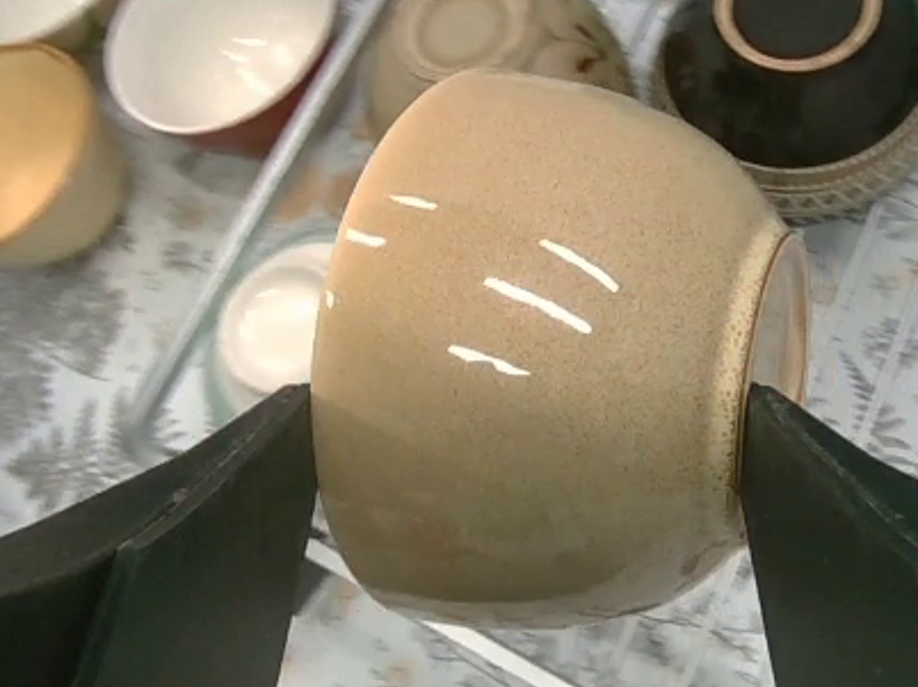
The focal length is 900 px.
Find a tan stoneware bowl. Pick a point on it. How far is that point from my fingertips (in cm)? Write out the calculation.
Where the fingertips would meet: pixel (531, 408), depth ≈ 14.9 cm
Tan stoneware bowl: pixel (501, 14), depth ≈ 32.6 cm
Forward = object depth - fingertip depth = 32.6 - 14.9 = 17.7 cm
Right of the fingertips ≈ -1.3 cm
Down from the fingertips ≈ -12.0 cm
Total distance = sqrt(forward^2 + right^2 + down^2) = sqrt(17.7^2 + (-1.3)^2 + (-12.0)^2) = 21.4 cm
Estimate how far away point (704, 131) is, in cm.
31.8
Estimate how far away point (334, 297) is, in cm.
14.0
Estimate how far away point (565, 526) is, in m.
0.138
